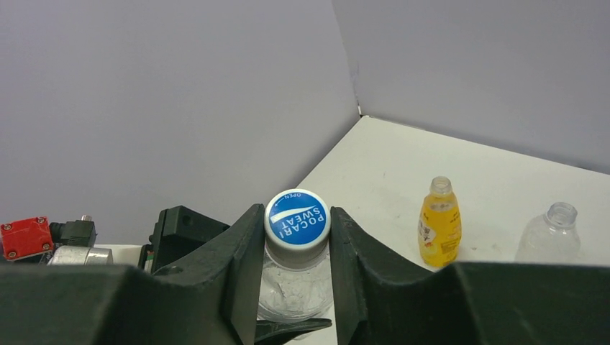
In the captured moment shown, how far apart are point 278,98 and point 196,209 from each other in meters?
0.314

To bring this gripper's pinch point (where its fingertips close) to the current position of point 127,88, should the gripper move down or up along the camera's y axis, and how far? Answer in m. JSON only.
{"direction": "up", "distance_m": 0.154}

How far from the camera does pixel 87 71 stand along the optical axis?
456 mm

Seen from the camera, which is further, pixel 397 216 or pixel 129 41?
pixel 397 216

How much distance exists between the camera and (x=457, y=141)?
0.799 meters

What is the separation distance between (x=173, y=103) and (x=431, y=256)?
1.798ft

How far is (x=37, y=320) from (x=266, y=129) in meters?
0.723

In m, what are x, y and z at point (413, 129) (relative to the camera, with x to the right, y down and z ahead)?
(0.313, -0.120, 0.882)

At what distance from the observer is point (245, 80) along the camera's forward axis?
2.158ft

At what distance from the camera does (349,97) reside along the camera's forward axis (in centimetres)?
93.1

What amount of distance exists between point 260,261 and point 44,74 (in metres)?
0.481

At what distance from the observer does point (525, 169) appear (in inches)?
26.88

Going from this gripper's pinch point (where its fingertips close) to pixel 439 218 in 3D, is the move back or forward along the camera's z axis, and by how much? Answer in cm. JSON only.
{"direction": "forward", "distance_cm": 34.4}

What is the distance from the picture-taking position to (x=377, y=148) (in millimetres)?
873

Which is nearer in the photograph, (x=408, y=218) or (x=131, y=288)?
(x=131, y=288)

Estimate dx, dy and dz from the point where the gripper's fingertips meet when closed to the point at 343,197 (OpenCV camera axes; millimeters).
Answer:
(106, 45, 640)

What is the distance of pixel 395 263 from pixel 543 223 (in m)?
0.449

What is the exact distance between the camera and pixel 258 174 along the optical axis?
30.21 inches

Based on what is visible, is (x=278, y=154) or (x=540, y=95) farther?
(x=278, y=154)

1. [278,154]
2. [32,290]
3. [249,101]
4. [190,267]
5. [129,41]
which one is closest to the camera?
[32,290]

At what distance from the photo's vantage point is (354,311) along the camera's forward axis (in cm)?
7.9

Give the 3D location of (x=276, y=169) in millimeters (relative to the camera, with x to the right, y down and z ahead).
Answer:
(-67, -5, 808)

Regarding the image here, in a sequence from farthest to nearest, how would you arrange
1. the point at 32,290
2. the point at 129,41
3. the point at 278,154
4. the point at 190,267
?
the point at 278,154, the point at 129,41, the point at 190,267, the point at 32,290

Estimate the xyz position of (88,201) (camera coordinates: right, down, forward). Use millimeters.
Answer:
(-354, 49, 512)

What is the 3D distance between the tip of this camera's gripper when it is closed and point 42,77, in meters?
0.472

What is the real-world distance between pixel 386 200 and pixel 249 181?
33.0 centimetres

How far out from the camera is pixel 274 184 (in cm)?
81.9
